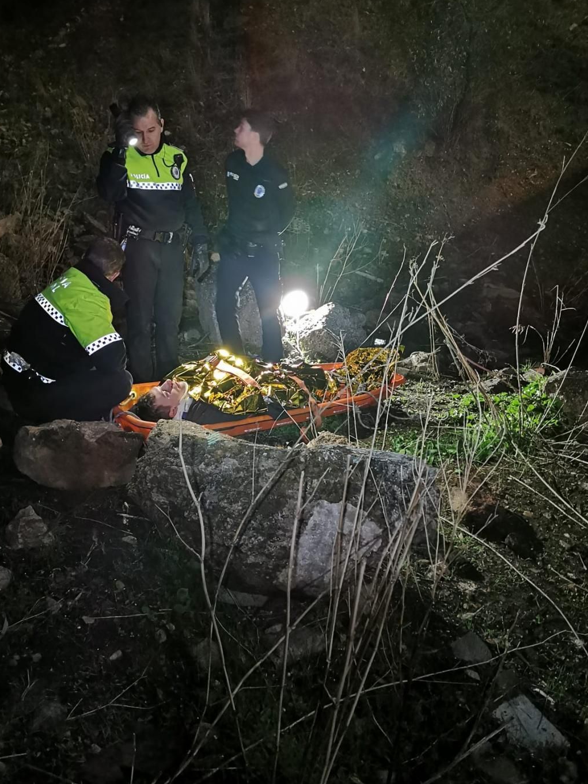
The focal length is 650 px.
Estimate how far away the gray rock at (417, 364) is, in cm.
508.2
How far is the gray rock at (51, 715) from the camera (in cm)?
242.8
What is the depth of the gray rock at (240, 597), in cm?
291.0
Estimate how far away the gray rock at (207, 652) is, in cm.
265.8
